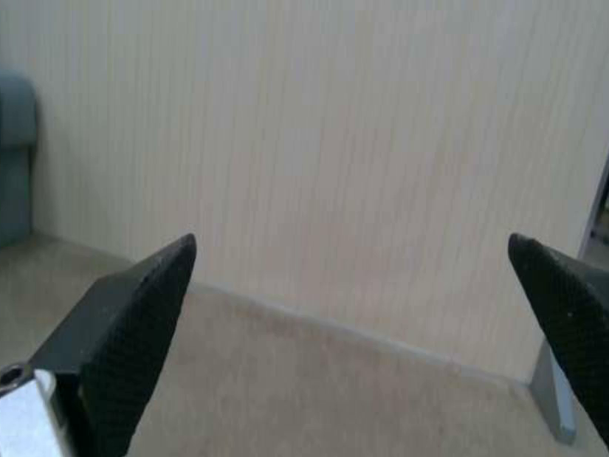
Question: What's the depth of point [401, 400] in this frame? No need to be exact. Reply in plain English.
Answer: That's 660 mm.

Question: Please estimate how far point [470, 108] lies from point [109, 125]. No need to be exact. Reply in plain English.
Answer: About 760 mm, straight-line.

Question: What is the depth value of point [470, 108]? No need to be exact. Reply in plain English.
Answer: 656 mm, roughly.

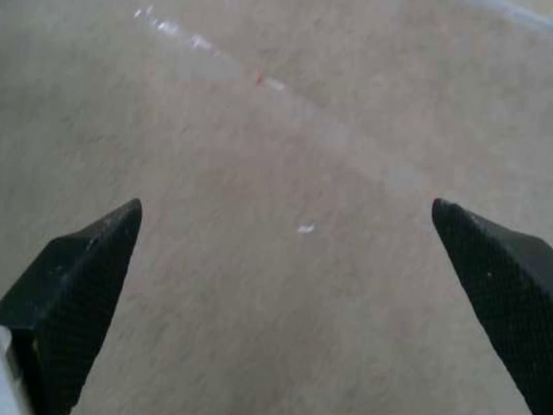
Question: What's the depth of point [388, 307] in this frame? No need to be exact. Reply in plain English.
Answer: That's 264 mm.

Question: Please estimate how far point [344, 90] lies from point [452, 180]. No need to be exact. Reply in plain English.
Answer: About 137 mm, straight-line.

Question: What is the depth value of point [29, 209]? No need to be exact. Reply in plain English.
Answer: 249 mm, roughly.

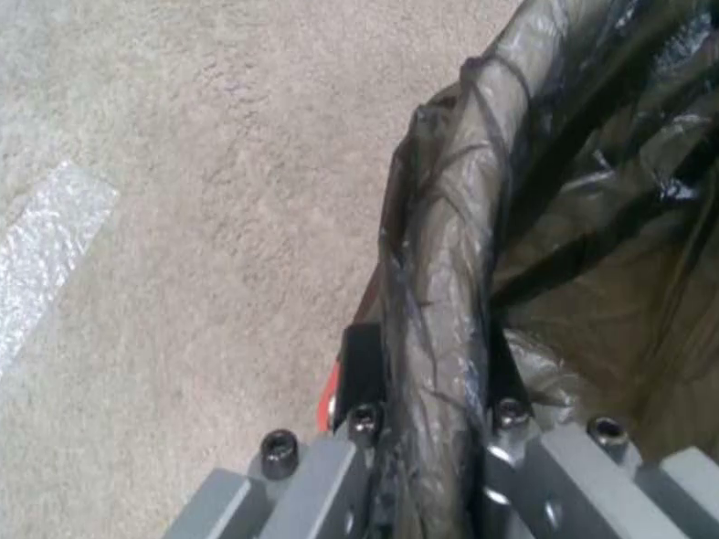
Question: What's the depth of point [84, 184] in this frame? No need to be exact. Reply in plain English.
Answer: That's 328 mm.

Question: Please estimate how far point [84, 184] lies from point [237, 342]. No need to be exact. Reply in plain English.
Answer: About 139 mm, straight-line.

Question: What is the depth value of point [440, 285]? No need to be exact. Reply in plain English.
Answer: 105 mm, roughly.

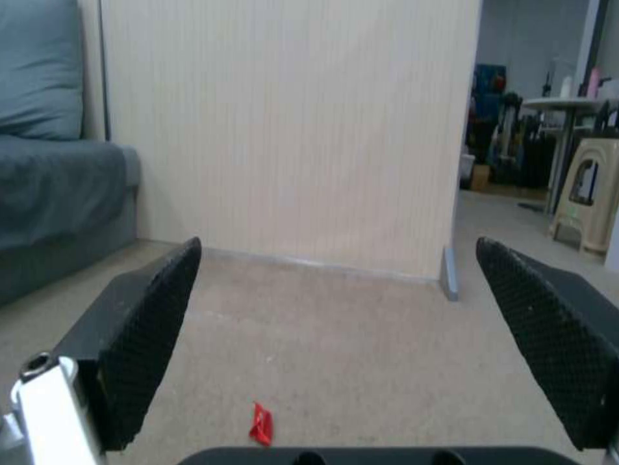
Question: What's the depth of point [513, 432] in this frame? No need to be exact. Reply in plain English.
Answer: That's 553 mm.

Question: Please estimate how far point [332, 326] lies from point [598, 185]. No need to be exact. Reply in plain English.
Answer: About 1713 mm, straight-line.

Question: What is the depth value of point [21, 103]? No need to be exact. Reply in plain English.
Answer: 1018 mm, roughly.

